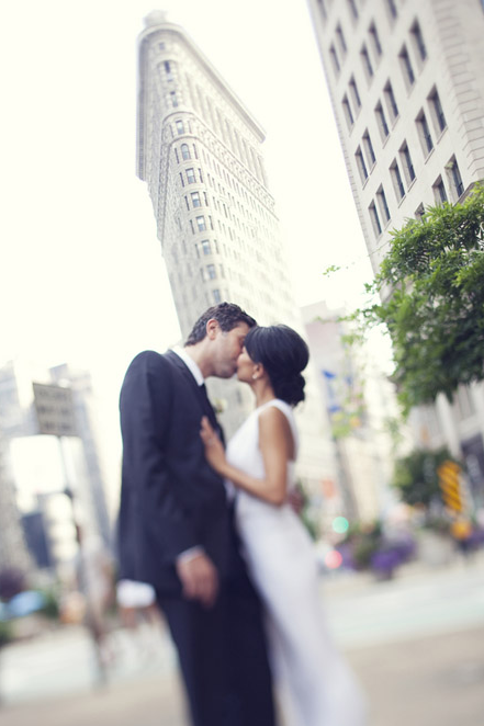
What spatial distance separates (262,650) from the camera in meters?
2.93

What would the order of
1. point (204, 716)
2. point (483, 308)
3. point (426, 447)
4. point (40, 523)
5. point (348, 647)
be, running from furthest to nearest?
1. point (426, 447)
2. point (40, 523)
3. point (348, 647)
4. point (483, 308)
5. point (204, 716)

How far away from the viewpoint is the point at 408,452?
25175 millimetres

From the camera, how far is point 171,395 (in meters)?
3.01

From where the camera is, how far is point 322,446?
5.18 metres

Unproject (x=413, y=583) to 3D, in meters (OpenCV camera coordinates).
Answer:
(3.60, 4.65, 19.19)

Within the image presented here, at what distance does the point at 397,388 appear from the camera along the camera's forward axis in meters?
4.96

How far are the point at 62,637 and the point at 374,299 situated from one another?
23.6 m

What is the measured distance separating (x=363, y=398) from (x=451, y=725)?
3.13 meters

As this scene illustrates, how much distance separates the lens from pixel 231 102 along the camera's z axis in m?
3.81

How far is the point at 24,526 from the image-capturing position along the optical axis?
11285 millimetres

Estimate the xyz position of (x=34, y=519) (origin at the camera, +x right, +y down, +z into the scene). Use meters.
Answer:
(-4.11, 3.10, 18.13)

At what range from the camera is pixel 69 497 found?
8.81m

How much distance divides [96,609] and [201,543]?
9.79 meters

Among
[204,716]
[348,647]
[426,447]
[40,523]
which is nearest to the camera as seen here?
[204,716]

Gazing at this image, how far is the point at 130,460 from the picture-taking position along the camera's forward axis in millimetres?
2933

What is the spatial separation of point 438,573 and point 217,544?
745 inches

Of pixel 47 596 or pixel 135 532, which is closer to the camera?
pixel 135 532

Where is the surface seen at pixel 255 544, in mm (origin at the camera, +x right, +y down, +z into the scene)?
(43, 594, 2991)

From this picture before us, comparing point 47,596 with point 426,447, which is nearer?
point 47,596

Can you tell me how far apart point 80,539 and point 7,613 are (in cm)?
871

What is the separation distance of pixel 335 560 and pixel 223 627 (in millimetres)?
25064

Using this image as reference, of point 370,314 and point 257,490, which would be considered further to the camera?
point 370,314
